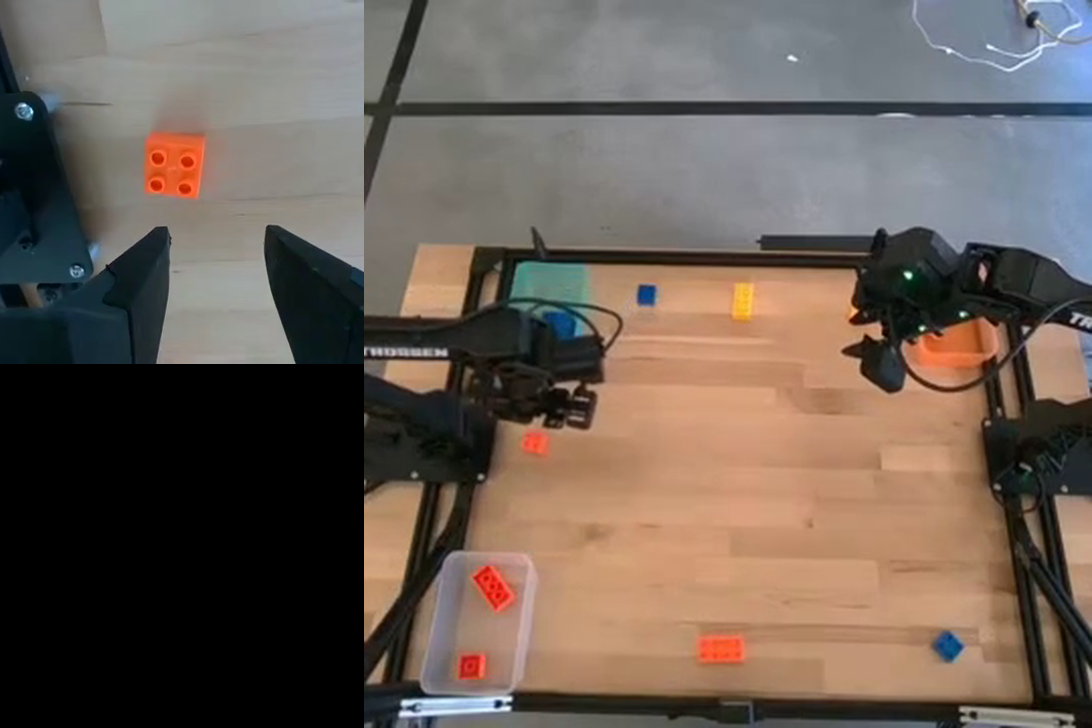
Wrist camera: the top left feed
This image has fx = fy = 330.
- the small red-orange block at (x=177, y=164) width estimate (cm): 3.3
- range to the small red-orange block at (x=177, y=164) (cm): 18.5
